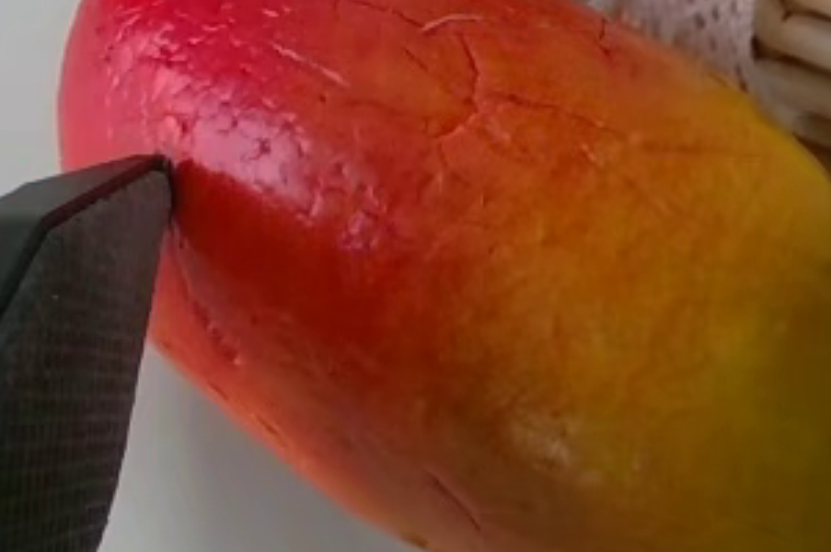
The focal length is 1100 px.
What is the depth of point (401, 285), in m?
0.087
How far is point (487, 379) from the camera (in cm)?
8.4
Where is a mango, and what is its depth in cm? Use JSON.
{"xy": [512, 420], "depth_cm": 8.3}
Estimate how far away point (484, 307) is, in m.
0.085
